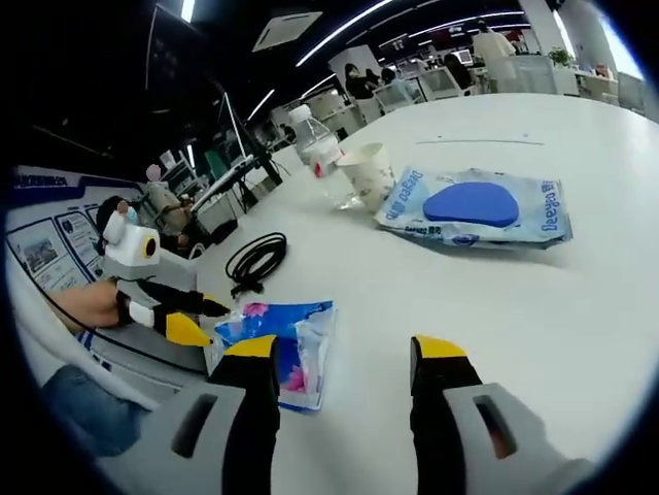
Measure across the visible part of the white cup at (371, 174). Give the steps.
Actual span ≈ 5.4 cm
Edge pixels: (354, 187), (389, 163)
Span in the image = √((389 − 354)² + (187 − 163)²) = 42 px
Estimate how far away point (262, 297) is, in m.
0.273
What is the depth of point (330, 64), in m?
3.929
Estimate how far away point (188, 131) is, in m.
1.192
